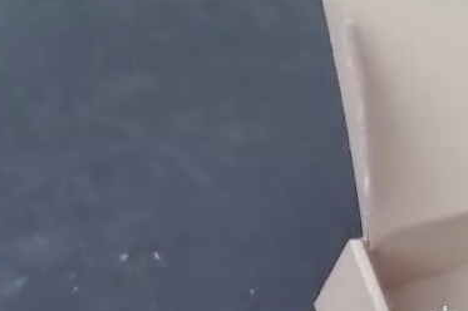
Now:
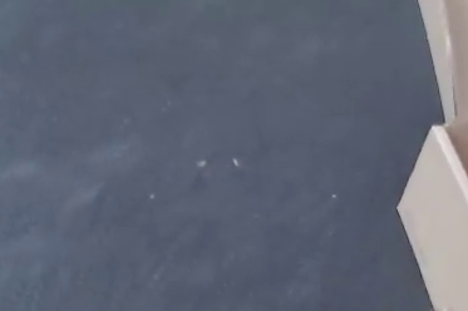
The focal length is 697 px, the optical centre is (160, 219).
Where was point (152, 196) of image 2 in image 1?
[75, 289]
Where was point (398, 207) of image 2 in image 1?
[315, 303]
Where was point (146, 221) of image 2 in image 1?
out of view
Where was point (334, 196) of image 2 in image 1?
[252, 292]
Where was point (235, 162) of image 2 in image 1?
[156, 256]
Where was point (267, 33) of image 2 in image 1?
[195, 119]
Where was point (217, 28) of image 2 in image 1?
[145, 113]
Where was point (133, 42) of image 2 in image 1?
[62, 126]
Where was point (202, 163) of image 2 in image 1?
[124, 256]
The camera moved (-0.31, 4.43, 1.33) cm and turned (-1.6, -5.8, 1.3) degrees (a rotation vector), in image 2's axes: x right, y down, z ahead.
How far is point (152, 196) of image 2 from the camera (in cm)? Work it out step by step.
In image 1: (75, 289)
Lens distortion: small
With the camera's turn undone = (75, 289) rotated by (1.6, 5.8, -1.3) degrees = (147, 270)
Parallax in y = 270 - 196 = 74 px
Pixels from centre = 270 - 219 = 51 px
Depth = (focal length * move down - pixels from centre * move ahead) / parallax = (697 * 4.43 - 51 * 1.33) / 74 = (3087.71 - 67.83) / 74 = 3019.88 / 74 = 40.8 cm
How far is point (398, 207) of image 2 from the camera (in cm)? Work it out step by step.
In image 1: (315, 303)
Lens distortion: too large to triangulate
Depth: about 38.3 cm
